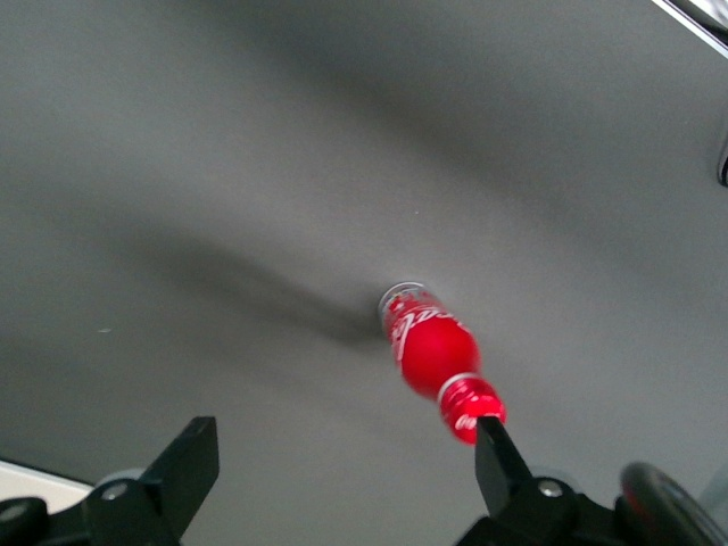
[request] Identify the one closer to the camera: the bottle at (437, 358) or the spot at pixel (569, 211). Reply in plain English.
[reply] The bottle at (437, 358) is closer to the camera.
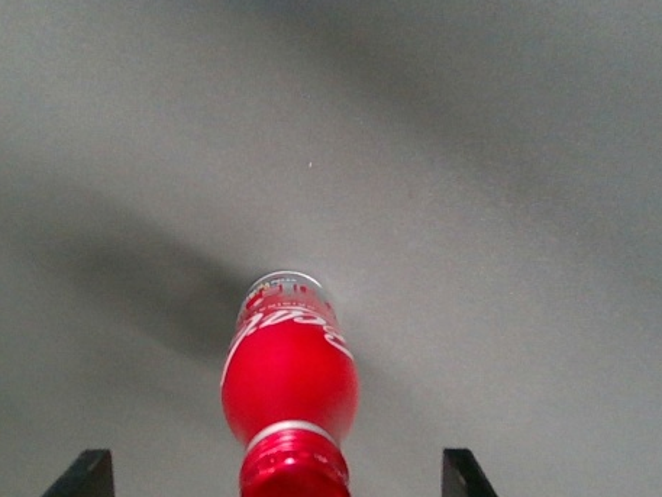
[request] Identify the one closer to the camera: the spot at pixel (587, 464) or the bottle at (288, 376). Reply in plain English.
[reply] The bottle at (288, 376) is closer to the camera.
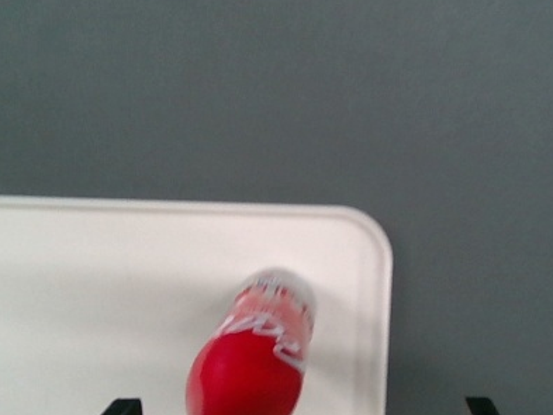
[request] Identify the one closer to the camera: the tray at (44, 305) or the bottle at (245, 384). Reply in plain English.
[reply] The bottle is closer to the camera.
